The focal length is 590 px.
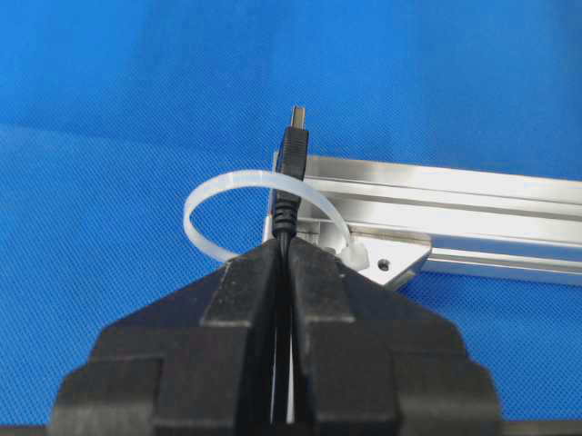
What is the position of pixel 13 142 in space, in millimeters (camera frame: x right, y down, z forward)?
(-115, -35, 249)

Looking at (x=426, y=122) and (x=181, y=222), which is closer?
(x=181, y=222)

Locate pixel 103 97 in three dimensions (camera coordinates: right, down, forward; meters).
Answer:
(-0.083, -0.058, 0.266)

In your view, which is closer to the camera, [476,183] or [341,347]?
[341,347]

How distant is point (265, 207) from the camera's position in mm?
238

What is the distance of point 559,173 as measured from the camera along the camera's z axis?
0.25 meters

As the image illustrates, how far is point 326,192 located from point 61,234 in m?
0.10

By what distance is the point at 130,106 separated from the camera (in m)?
0.26

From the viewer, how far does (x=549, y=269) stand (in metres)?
0.21

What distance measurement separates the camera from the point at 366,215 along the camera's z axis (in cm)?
20.3

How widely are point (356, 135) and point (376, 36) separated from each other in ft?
0.22

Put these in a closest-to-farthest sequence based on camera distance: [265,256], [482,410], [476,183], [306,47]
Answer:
1. [482,410]
2. [265,256]
3. [476,183]
4. [306,47]

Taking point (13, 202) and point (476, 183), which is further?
point (13, 202)

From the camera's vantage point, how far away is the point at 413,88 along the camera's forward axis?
0.28 m

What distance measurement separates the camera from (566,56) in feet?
0.97

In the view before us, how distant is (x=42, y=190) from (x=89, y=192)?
0.74 inches

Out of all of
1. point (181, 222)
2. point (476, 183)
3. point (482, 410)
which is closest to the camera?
point (482, 410)

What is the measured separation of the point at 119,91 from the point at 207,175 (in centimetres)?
6.4

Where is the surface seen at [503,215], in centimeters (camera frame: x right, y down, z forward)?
(7.5, -0.4, 20.5)

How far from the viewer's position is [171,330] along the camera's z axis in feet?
0.30

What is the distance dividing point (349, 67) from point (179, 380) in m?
0.23

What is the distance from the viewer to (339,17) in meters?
0.30

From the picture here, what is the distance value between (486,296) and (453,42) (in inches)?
5.60
